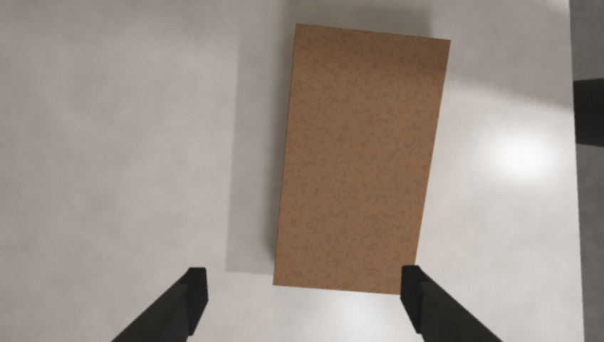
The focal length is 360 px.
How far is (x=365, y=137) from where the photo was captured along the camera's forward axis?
13.62 inches

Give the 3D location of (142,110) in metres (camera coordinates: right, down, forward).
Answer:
(-0.170, -0.065, 0.380)

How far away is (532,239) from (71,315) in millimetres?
548

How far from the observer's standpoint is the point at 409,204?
359 millimetres

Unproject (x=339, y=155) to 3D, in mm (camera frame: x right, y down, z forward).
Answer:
(37, -15, 348)

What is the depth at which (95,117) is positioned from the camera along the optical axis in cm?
38.0

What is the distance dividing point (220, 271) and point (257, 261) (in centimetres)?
4.5

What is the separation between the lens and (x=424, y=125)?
1.132 ft

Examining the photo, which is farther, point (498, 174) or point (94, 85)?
point (498, 174)

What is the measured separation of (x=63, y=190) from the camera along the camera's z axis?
0.393m

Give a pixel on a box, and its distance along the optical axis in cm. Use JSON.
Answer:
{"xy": [357, 157], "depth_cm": 34.9}

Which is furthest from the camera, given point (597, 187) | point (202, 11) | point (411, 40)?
point (597, 187)

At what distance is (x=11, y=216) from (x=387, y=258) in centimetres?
41.6

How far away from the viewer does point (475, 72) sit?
0.381 m

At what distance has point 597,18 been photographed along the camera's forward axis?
3.521 feet

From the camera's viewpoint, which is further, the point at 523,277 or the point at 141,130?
the point at 523,277

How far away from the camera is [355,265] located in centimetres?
36.9

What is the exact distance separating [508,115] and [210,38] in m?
0.330
